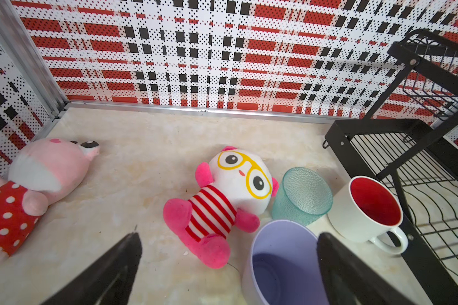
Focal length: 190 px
Question: Compared with the jaws, is the pink plush at pixel (31, 180) on the left or the right?
Answer: Left

Question: Quick check: fingertips to the pink plush at pixel (31, 180), along the approach axis, how far? Roughly is fine.
Answer: Around 150 mm

